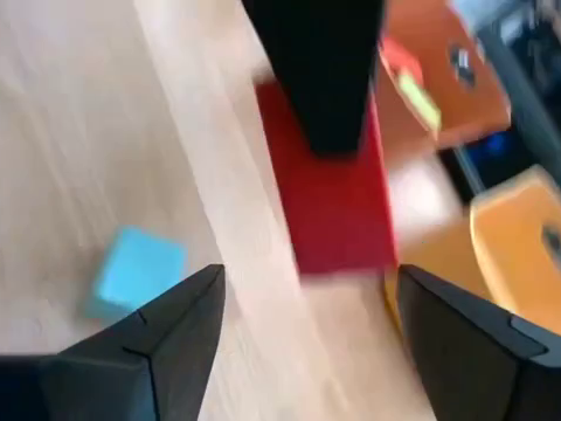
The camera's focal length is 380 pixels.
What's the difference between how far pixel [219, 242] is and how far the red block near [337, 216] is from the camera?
about 0.100 m
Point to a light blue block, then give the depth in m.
[138, 273], 0.144 m
